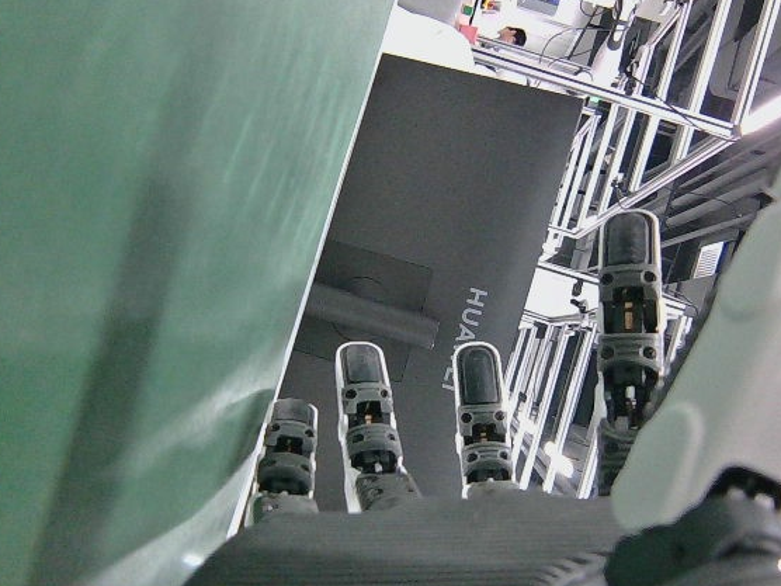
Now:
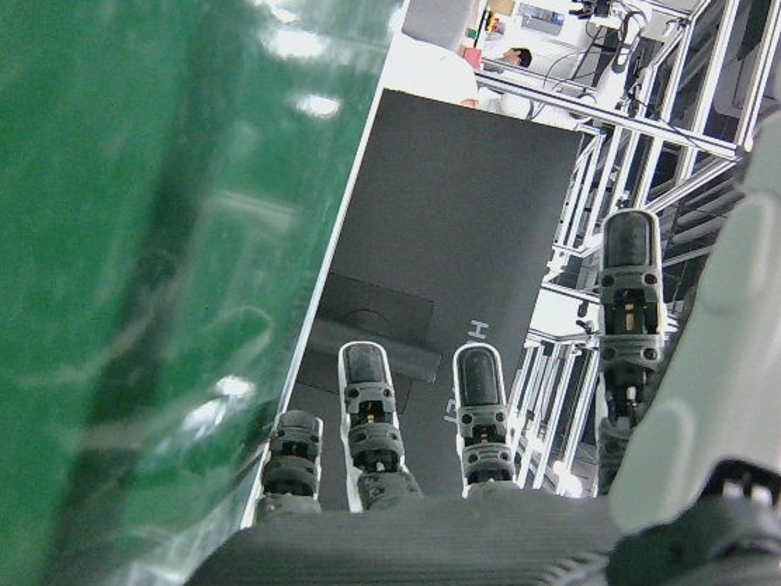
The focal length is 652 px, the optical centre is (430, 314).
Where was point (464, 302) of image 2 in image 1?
[462, 272]
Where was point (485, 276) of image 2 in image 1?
[484, 243]
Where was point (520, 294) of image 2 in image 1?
[519, 262]
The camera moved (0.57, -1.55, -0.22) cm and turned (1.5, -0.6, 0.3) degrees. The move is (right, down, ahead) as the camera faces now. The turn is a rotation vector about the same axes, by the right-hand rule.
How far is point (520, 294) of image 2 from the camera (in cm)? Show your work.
Match in image 1: (519, 262)
Lens distortion: small
With the camera's turn undone = (519, 262) rotated by (-1.5, 0.6, -0.3) degrees = (526, 279)
Shift in y = 279 − 294 = -15 px
Pixels from centre = 279 − 314 = -35 px
Depth = (focal length × move down − pixels from centre × move ahead) / shift = (652 × (-1.55) − (-35) × (-0.22)) / (-15) = (-1010.6 − 7.7) / (-15) = -1018.3 / (-15) = 67.9 cm
